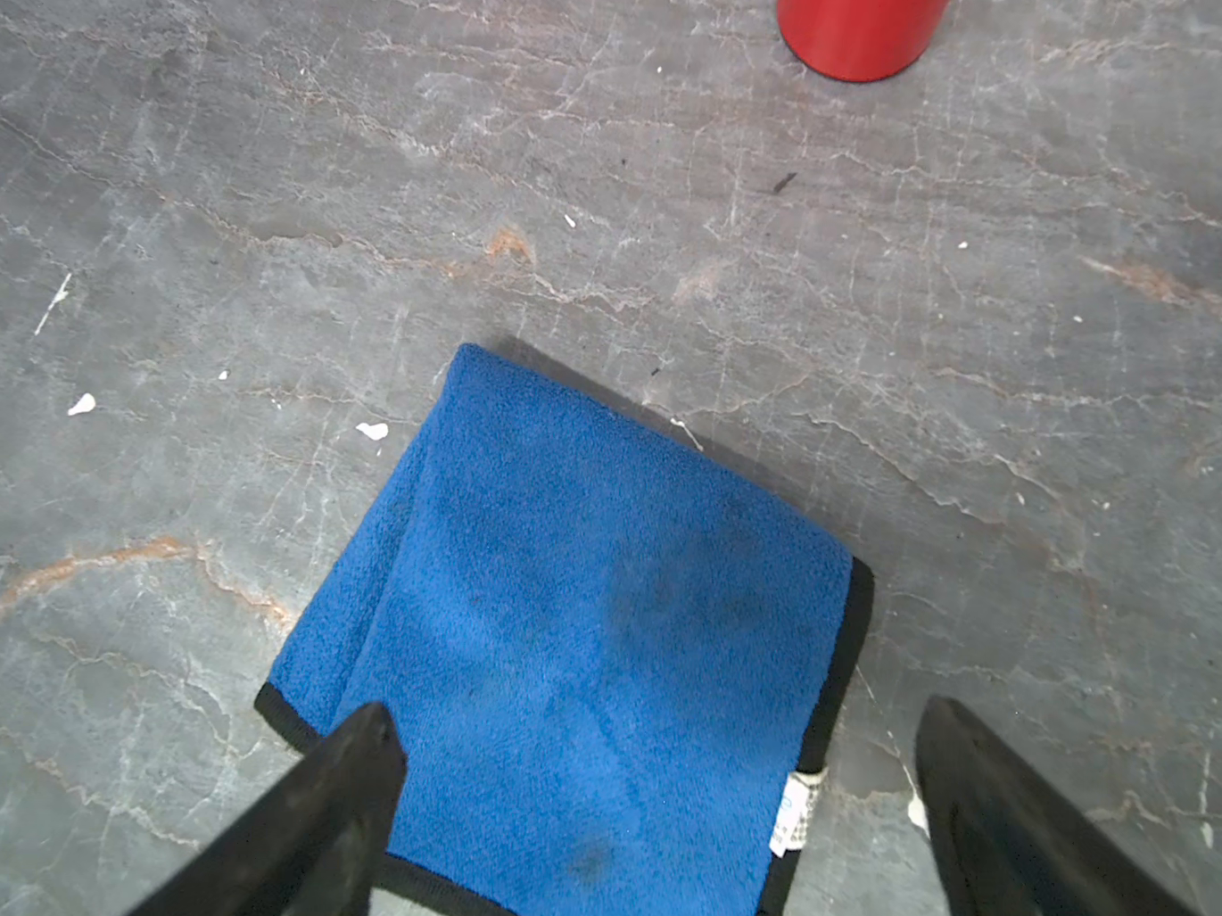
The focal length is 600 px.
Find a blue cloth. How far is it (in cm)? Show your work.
Location: (582, 604)
Edge pixels: (344, 552), (786, 775)
Apparent span = sqrt((786 - 344)^2 + (775 - 552)^2) = 495 px
Physical span: about 15.8 cm
Depth = focal length * physical span / apparent span = 600 * 15.8 / 495 = 19.2 cm
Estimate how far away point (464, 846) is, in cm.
18.5
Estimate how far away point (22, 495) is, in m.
0.226
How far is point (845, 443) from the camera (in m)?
0.214
